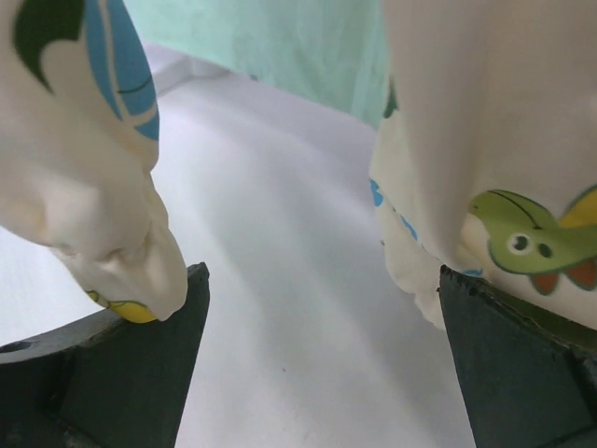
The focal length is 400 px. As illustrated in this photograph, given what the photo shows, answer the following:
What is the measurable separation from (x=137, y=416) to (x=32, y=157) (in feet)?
0.20

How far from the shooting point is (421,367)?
214 mm

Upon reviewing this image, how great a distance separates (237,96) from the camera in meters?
0.32

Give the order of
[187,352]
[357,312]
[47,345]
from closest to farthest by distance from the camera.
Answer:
[47,345], [187,352], [357,312]

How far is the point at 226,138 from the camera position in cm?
29.6

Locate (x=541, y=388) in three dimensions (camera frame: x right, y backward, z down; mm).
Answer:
(48, -75, 32)

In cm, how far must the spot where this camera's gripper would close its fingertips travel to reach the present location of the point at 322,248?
10.2

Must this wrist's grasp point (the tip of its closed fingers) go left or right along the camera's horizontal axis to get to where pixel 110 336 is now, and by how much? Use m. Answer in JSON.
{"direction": "left", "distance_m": 0.048}

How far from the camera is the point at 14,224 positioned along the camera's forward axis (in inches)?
3.02

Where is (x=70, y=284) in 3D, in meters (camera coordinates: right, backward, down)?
(-0.124, -0.228, 0.033)

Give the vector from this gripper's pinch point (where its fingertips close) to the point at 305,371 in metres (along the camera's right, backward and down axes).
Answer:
(-0.005, -0.060, 0.059)

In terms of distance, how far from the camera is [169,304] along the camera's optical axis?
99 mm

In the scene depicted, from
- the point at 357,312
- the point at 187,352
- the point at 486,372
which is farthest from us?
the point at 357,312

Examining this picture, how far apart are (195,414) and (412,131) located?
16.9 cm

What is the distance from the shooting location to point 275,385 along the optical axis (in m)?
0.20

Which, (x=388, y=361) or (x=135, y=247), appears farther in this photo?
(x=388, y=361)

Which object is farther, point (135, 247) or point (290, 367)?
point (290, 367)

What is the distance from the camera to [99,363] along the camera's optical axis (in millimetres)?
81

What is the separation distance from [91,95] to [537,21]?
0.08m

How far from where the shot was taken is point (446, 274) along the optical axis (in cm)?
13.7

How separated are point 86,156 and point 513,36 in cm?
8.4

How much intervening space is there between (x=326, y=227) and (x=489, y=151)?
0.17m

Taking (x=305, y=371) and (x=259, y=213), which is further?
(x=259, y=213)

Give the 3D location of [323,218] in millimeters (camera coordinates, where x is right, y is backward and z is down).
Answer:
(17, -263, -3)

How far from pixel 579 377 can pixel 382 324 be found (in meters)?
0.17

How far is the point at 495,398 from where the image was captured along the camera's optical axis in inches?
3.82

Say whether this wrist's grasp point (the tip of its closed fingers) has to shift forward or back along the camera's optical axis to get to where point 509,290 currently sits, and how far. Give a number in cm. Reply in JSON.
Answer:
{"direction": "back", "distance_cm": 3.8}
